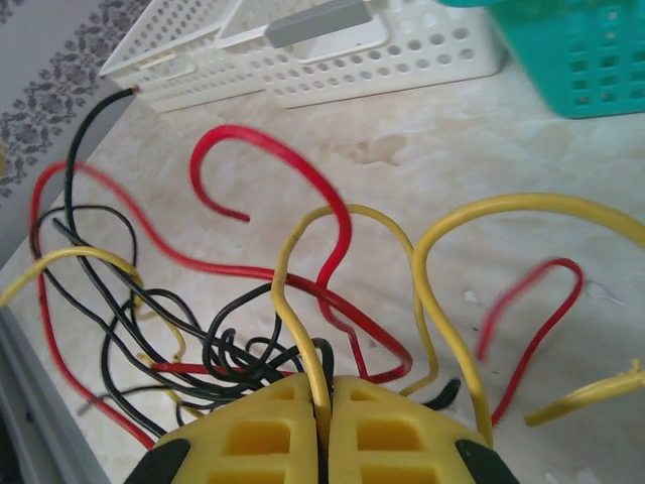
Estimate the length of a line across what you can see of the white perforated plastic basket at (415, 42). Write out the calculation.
True span: about 19.8 cm
Edges: (229, 53), (502, 53)
Span in pixels = 502 - 229 = 273 px
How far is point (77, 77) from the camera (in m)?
0.619
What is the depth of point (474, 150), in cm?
23.5
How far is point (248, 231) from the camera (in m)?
0.307
